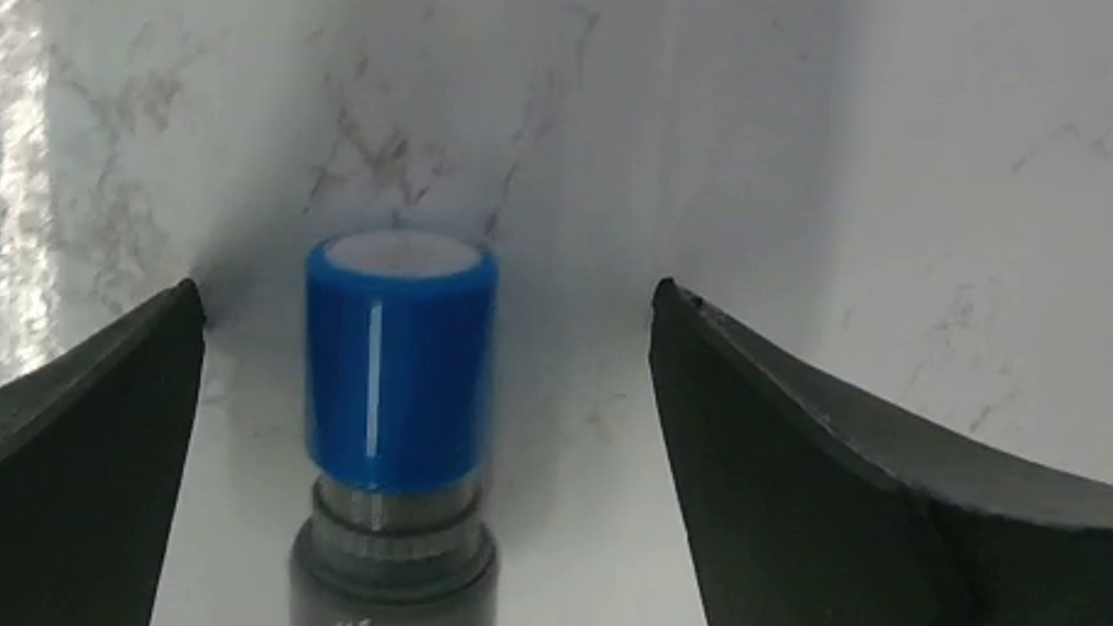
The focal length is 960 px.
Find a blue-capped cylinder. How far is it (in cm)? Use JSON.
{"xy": [399, 301], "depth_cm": 12.4}
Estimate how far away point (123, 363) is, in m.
0.114
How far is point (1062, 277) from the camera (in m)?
0.151
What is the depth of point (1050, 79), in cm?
14.2
